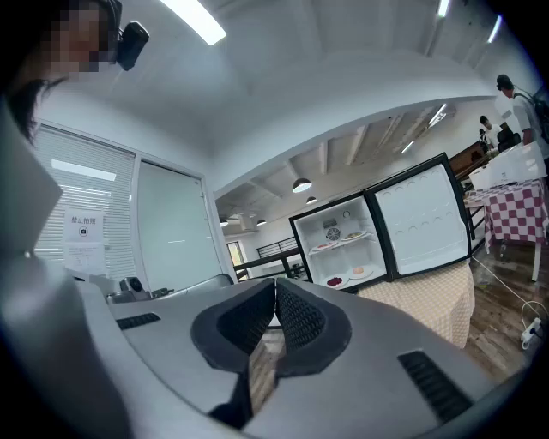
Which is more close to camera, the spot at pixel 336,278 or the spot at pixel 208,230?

The spot at pixel 336,278

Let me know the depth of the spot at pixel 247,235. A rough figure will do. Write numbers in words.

Five hundred forty-four centimetres

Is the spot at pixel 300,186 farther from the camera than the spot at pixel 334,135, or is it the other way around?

The spot at pixel 300,186

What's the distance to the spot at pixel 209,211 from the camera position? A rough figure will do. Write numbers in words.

One hundred seventy-six centimetres

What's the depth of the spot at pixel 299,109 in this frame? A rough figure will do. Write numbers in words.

One hundred fifty-five centimetres

